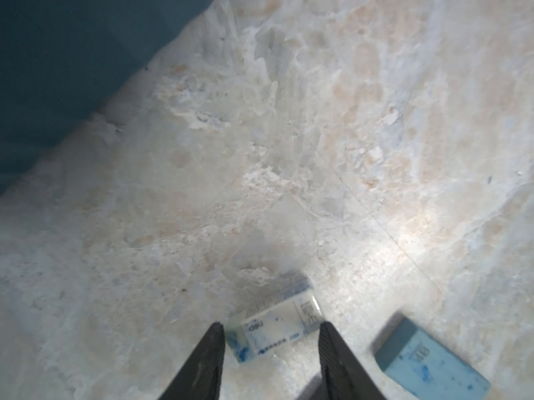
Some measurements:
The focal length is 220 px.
**Quick one: left or right to line the gripper up with the pale blue eraser at [431, 360]?
[A] left
[B] right**
B

**Taking the white eraser at [279, 322] as the fixed target, in which direction, right or left, must the pale blue eraser at [431, 360] travel within the frame?
[A] right
[B] left**
B

**robot gripper, avoid the pale blue eraser at [431, 360]: which vertical image direction?
[A] down
[B] up**
B

